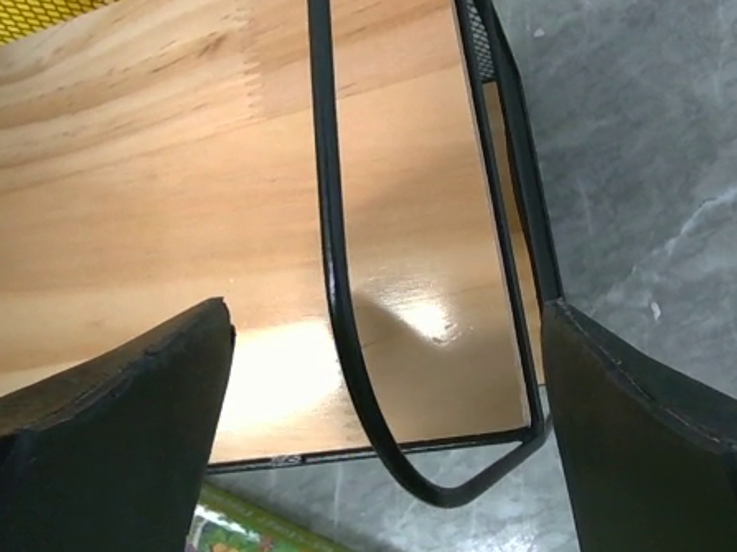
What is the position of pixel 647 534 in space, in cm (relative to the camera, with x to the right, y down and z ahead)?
(3.6, 3.4, 8.3)

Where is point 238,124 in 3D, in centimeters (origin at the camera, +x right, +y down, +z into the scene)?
(-3.9, -4.5, 19.4)

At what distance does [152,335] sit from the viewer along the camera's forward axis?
0.395ft

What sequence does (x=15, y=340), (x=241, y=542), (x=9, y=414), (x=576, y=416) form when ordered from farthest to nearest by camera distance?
1. (x=241, y=542)
2. (x=15, y=340)
3. (x=576, y=416)
4. (x=9, y=414)

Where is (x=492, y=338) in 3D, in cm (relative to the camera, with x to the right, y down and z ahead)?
(3.1, 1.6, 16.4)

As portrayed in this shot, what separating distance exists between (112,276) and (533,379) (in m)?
0.132

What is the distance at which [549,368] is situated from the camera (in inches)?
5.52

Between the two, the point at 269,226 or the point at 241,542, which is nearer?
the point at 269,226

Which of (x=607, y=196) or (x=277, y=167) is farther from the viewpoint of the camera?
(x=607, y=196)

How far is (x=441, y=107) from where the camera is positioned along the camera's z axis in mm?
171

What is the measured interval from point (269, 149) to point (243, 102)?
0.018m

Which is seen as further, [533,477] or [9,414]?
[533,477]

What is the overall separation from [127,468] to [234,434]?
91 mm

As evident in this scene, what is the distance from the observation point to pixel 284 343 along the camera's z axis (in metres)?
0.185

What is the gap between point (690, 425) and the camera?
7.6cm

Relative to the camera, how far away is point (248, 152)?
0.192 meters

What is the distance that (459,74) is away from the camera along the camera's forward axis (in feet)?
0.556

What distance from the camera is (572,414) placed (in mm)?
121

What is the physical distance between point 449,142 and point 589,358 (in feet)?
0.262

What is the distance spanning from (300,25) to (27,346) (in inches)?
5.38

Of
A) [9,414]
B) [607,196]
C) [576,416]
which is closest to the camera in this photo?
[9,414]

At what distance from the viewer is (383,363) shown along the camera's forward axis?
0.570 feet

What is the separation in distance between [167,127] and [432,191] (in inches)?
3.51
